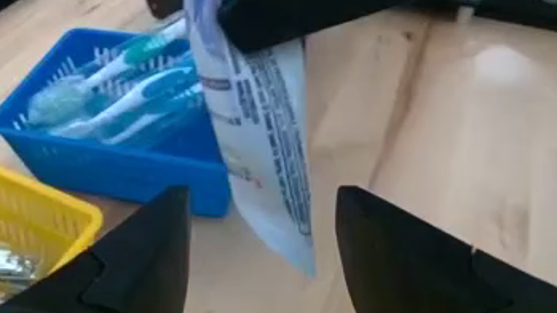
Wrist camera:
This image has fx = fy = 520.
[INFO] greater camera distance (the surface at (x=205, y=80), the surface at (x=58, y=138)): the surface at (x=58, y=138)
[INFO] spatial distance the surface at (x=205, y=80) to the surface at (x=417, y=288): 0.066 m
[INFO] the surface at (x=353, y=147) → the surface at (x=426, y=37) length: 0.167 m
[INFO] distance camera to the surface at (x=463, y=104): 0.403 m
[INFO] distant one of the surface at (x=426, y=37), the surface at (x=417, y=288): the surface at (x=426, y=37)
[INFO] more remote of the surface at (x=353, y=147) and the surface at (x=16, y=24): the surface at (x=16, y=24)
